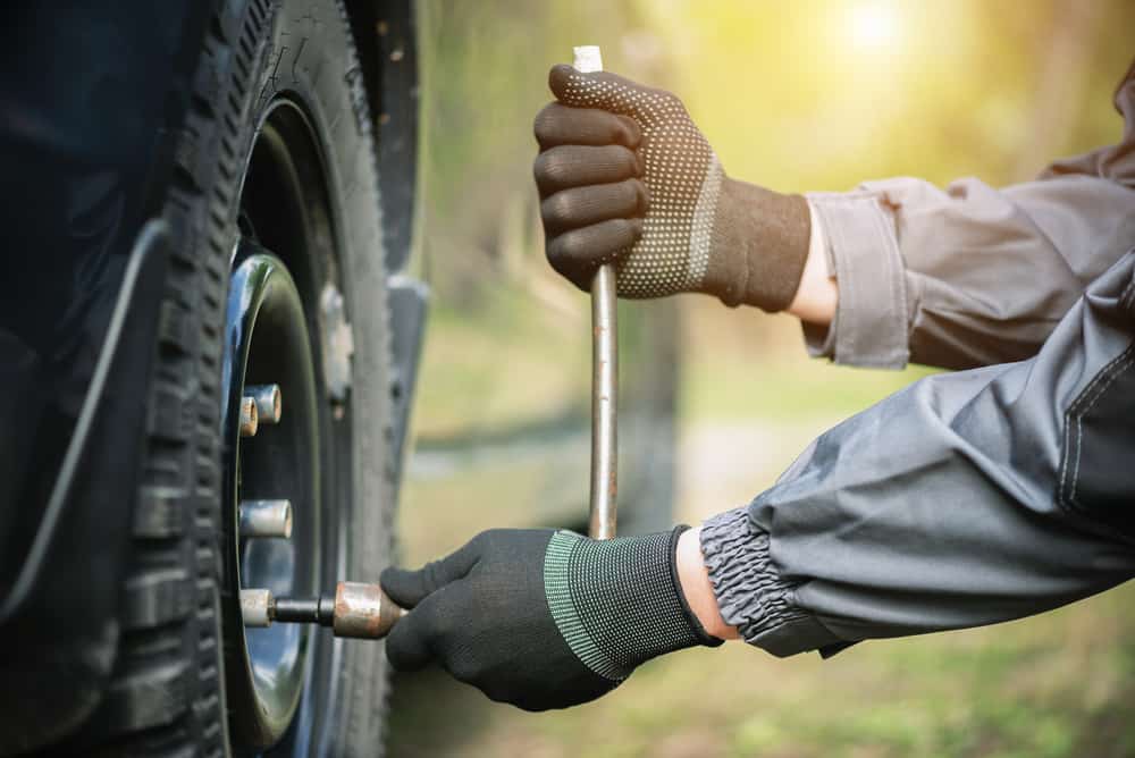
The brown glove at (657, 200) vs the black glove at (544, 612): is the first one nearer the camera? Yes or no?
No.

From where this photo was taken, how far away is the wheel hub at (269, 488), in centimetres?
Approximately 101.4 centimetres.

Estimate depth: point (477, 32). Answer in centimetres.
Approximately 131.7 centimetres.

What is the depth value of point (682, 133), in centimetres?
Approximately 115.6 centimetres.

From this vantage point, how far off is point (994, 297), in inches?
Approximately 47.3 inches.

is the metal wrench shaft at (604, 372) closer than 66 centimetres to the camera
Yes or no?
No.

